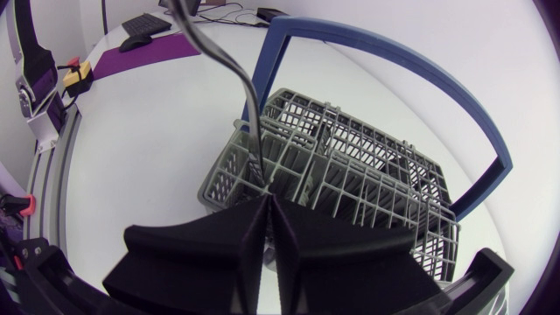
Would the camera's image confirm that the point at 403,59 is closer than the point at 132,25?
Yes

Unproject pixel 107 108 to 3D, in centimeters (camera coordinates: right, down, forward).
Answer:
(-33.9, -8.1, 29.9)

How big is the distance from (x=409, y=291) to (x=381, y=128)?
1.504ft

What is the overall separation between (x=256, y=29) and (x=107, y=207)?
0.824m

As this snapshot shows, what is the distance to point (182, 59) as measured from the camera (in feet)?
1.518

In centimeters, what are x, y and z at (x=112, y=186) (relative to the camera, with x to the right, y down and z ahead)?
(-22.2, 5.5, 20.7)

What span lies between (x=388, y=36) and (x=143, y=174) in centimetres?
78.7

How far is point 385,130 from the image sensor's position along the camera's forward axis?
41.3 cm

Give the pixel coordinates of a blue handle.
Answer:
(388,51)

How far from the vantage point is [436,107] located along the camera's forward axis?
46.5 centimetres

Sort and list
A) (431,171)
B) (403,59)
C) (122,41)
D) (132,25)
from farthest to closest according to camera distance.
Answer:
1. (132,25)
2. (122,41)
3. (431,171)
4. (403,59)

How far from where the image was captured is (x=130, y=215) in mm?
192

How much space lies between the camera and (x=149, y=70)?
0.408m

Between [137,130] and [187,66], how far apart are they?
0.241 m

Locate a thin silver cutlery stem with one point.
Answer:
[229,65]

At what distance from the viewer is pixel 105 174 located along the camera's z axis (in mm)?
215

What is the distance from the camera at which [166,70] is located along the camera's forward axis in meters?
0.417

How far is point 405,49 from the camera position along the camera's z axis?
0.074 m

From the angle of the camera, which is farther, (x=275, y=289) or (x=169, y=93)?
(x=169, y=93)
